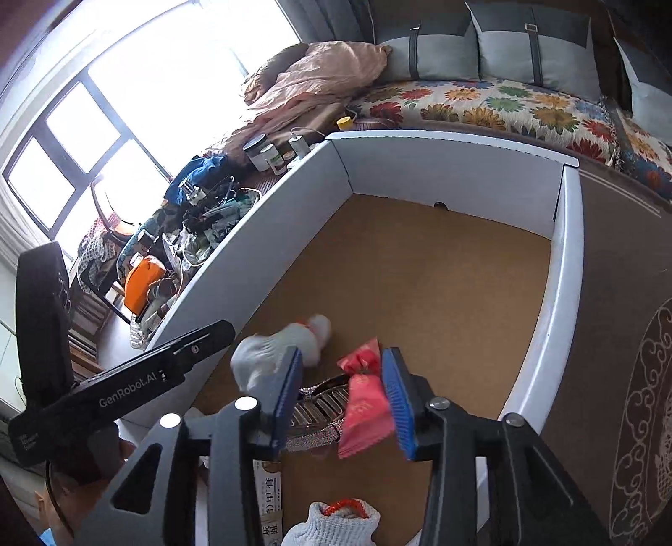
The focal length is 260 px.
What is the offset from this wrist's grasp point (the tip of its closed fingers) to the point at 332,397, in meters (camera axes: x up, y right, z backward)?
(-0.051, -0.008, -0.065)

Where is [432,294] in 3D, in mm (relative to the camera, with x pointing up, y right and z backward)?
(-5, 91, -245)

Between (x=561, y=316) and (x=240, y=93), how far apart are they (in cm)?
158.6

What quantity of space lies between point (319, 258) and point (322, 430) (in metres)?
0.221

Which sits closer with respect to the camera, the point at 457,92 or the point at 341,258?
the point at 341,258

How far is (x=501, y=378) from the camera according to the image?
0.177 metres

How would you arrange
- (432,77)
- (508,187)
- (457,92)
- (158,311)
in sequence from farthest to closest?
1. (432,77)
2. (457,92)
3. (158,311)
4. (508,187)

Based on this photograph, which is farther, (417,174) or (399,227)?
(399,227)

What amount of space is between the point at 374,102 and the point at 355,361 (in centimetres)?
102.4

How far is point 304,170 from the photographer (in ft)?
1.000

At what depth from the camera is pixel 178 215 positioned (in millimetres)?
892

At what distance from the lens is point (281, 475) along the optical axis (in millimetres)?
198

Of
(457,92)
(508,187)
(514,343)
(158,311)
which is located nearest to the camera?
(514,343)

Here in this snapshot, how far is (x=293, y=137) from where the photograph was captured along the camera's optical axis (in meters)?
0.617

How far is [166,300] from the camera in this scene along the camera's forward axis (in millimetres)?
483

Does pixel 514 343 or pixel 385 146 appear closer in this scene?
pixel 514 343

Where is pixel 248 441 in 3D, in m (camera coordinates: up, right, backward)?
(-0.046, -0.028, -0.065)

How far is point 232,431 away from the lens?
6.3 cm

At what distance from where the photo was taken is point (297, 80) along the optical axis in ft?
2.702

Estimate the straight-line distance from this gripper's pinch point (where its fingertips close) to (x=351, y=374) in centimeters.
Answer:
8.4

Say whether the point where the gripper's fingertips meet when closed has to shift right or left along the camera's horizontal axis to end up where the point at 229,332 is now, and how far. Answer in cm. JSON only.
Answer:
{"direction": "left", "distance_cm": 8.0}

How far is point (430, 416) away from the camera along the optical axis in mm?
75

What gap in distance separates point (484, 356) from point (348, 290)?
0.160 meters

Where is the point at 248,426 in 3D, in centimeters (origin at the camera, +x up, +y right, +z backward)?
(-4.3, -2.9, -6.9)

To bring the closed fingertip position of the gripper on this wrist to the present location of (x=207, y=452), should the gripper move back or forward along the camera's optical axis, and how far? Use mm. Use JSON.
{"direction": "back", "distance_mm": 67}

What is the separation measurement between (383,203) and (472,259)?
15.4cm

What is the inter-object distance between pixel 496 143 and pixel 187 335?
0.301m
